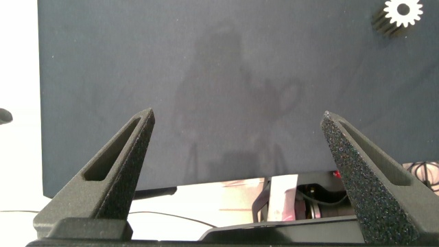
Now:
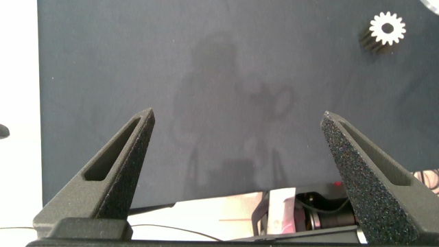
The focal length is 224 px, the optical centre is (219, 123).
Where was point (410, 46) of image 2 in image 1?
[426, 29]
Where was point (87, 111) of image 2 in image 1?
[88, 91]
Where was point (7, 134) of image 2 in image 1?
[10, 119]
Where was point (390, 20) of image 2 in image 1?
[406, 1]
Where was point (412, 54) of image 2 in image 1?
[428, 38]
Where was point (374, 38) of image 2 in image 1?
[389, 19]
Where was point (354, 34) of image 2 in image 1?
[367, 16]
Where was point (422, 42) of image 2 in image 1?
out of view
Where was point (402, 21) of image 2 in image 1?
[419, 2]
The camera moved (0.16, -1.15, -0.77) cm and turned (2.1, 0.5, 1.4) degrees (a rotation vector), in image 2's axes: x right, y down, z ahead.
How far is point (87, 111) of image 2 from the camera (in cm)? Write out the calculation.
Match in image 1: (88, 91)
Lens distortion: small
With the camera's turn undone = (88, 91) rotated by (-2.1, -0.5, -1.4) degrees = (85, 102)
Disparity in y = 102 - 111 = -9 px, too small to triangulate
Depth by eye ≈ 30.4 cm
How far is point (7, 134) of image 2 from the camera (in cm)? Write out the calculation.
Match in image 1: (10, 119)
Lens distortion: small
With the camera's turn undone = (10, 119) rotated by (-2.1, -0.5, -1.4) degrees = (6, 132)
Disparity in y = 132 - 134 = -2 px, too small to triangulate
Depth by eye ≈ 117.6 cm
